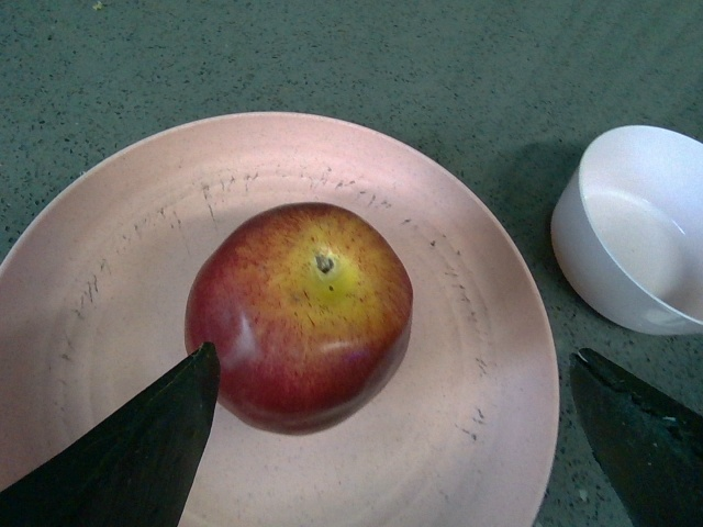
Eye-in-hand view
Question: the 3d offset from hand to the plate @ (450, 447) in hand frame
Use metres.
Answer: right 0.033 m, down 0.086 m, forward 0.043 m

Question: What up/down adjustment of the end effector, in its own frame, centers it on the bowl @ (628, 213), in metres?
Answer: down 0.033 m

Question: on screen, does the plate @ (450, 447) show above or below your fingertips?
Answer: below

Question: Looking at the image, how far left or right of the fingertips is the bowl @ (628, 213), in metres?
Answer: right 0.161 m

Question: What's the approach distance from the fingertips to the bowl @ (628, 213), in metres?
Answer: 0.169 m

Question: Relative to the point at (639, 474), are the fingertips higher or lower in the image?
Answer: higher

